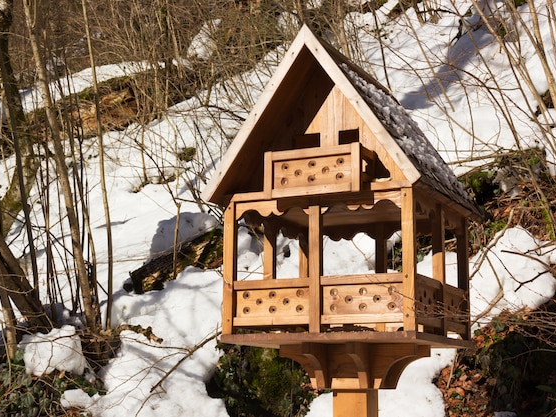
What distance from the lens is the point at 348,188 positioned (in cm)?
454

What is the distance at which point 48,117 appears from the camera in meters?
7.53

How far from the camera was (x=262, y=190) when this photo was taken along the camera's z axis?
5.23 meters

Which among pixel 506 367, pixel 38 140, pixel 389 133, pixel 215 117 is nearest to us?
pixel 389 133

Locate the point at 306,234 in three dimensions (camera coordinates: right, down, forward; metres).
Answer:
(0.22, 0.20, 6.12)

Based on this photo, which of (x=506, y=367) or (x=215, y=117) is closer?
(x=506, y=367)

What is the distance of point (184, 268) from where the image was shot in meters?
9.08

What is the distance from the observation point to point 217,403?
7.47 m

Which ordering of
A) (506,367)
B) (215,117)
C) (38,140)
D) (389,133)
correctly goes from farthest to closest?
(215,117) > (38,140) > (506,367) > (389,133)

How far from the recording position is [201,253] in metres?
9.18

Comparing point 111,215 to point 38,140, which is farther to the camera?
point 111,215

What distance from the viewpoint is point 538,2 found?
11.4m

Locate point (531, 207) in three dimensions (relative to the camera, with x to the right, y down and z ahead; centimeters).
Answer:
(239, -1, 737)

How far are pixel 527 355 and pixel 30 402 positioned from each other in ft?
14.9

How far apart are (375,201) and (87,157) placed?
392 inches

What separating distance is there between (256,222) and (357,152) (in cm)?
123

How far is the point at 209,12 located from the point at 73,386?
5352 millimetres

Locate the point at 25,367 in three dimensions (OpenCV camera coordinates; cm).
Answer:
(-243, 153, 756)

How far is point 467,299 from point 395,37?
27.0ft

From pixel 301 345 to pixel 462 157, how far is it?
4.72 meters

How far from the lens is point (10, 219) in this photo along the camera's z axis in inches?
432

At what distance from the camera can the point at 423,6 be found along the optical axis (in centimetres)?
1364

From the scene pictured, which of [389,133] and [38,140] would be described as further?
[38,140]
